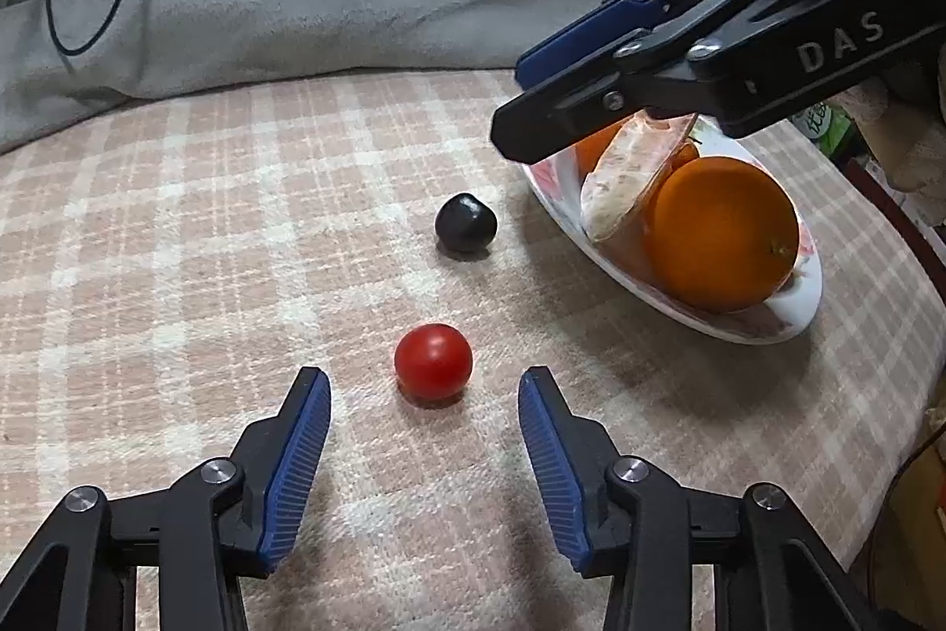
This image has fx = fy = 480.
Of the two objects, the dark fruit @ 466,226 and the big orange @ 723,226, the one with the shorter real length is the dark fruit.
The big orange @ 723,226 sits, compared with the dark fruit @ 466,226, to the right in the photo.
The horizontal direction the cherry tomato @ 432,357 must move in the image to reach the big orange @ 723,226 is right.
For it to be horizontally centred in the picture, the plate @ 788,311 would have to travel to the left.
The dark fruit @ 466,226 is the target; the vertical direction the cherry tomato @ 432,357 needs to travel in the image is up.
